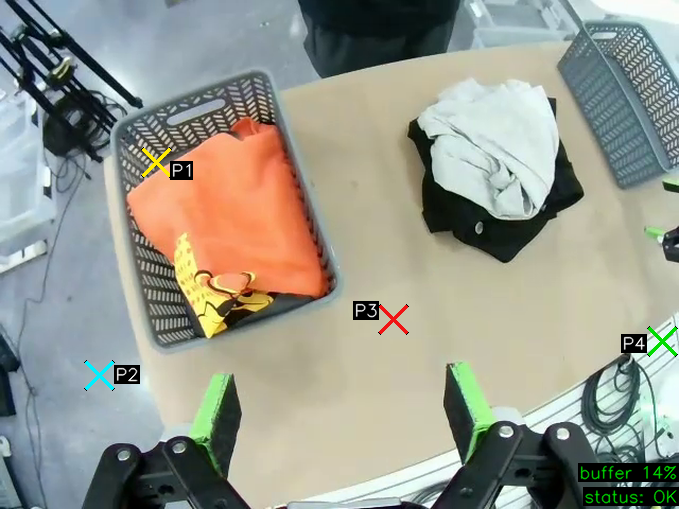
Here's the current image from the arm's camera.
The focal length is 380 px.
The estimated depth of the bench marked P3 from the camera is 0.518 meters.
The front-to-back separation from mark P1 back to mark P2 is 0.800 meters.
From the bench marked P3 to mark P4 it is 0.721 meters.
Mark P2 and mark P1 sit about 1.253 meters from each other.
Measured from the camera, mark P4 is 0.658 meters away.
